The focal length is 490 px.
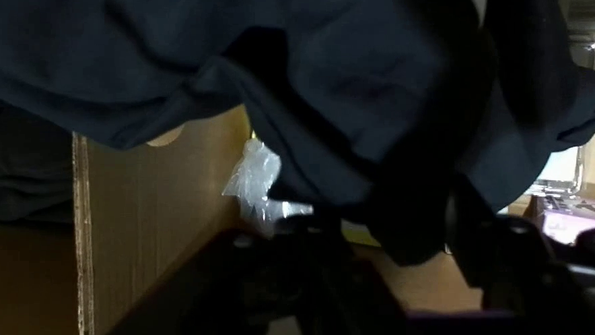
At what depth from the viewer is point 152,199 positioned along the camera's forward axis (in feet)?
0.978

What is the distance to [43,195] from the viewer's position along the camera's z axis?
34.2 cm

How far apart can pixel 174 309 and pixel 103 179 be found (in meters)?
0.175

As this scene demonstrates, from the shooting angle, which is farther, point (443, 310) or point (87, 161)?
point (443, 310)

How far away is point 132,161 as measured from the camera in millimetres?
273

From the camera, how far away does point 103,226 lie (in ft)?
0.844

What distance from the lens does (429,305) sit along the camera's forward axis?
34.7 centimetres

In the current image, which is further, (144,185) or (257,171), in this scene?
(257,171)

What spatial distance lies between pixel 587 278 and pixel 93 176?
0.214m

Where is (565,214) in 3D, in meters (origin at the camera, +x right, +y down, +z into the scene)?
(0.193, 0.034, 0.355)

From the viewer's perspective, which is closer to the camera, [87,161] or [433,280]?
[87,161]

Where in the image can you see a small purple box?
(584, 220)

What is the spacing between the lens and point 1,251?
331mm

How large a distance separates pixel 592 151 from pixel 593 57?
0.249 ft

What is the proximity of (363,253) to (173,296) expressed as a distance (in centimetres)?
32.1

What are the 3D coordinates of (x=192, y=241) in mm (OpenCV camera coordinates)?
(-75, 53, 357)

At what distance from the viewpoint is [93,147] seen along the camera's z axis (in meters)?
0.242

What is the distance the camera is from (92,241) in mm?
251
